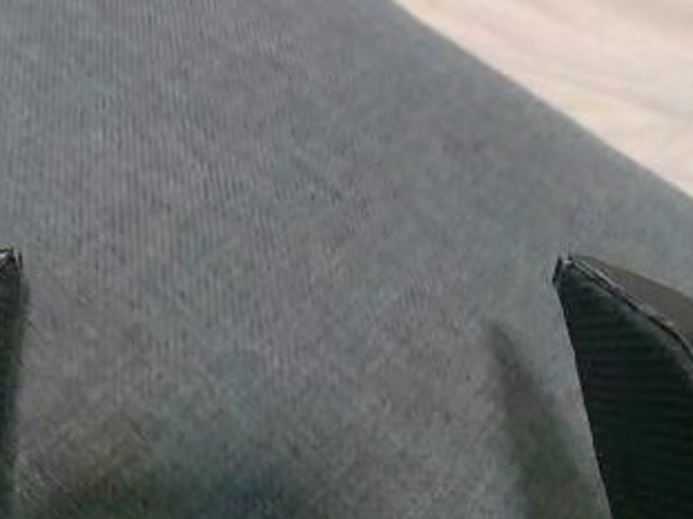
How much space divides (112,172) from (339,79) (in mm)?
50

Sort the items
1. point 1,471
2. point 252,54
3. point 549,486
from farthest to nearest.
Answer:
point 252,54 > point 549,486 > point 1,471

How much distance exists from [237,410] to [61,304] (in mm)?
27

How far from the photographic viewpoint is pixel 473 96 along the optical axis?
6.97 inches

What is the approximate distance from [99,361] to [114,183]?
29 millimetres

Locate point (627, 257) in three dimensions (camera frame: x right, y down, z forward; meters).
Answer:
(0.047, -0.001, 0.164)

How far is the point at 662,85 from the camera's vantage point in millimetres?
357

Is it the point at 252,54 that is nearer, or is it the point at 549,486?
the point at 549,486

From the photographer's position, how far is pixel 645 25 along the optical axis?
1.239ft

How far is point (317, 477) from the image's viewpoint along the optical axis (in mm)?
118

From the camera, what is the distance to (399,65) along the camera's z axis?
17.4cm

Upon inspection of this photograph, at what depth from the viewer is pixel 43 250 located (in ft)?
0.399

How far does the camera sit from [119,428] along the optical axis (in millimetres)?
112

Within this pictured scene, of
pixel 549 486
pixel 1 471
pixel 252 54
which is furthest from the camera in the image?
pixel 252 54

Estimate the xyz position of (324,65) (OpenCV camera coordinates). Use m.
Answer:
(-0.004, -0.036, 0.165)

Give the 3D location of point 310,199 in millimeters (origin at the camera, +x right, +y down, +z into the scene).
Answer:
(-6, -10, 143)

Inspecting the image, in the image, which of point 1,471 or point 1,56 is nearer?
point 1,471

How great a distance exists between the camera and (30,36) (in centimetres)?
14.9

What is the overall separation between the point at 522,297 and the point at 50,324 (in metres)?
0.072

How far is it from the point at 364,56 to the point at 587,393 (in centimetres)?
8.3

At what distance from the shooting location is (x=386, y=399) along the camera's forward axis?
127 millimetres

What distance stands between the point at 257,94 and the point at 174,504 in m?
0.072
